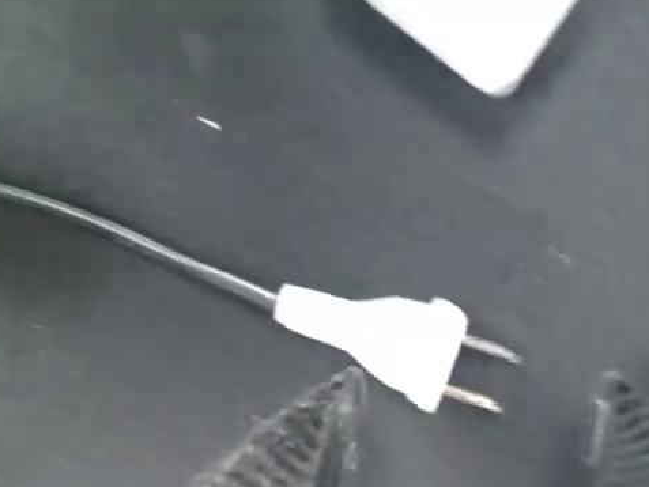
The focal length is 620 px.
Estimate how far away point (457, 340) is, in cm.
14.9
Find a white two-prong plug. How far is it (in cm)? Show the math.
Location: (407, 340)
Endpoints: (374, 376), (420, 302)
Apparent size = sqrt((420 - 374)**2 + (376 - 302)**2) = 87 px
Real size ~ 2.2 cm
Distance = focal length * real size / apparent size = 620 * 2.2 / 87 = 15.7 cm
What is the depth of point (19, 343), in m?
0.153
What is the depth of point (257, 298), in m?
0.150
